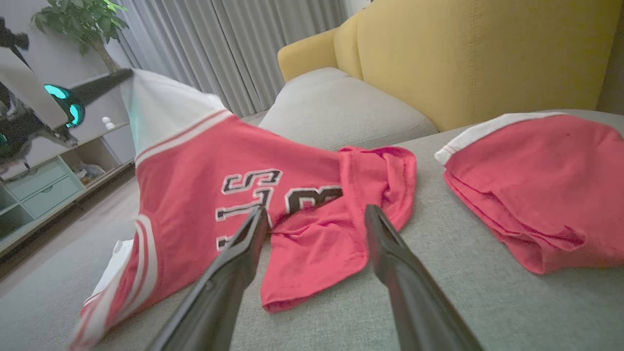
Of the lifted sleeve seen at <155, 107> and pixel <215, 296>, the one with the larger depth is the lifted sleeve seen at <155, 107>.
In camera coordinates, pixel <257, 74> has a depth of 3.3 meters.
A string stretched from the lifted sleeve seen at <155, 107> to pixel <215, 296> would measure 0.3 meters.
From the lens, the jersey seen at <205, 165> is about 0.3 meters away.
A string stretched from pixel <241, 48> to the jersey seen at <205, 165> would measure 3.5 meters.
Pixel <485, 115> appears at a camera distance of 0.5 meters.
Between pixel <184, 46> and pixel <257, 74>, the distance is 1.0 meters.
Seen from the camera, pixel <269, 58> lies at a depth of 3.2 meters.
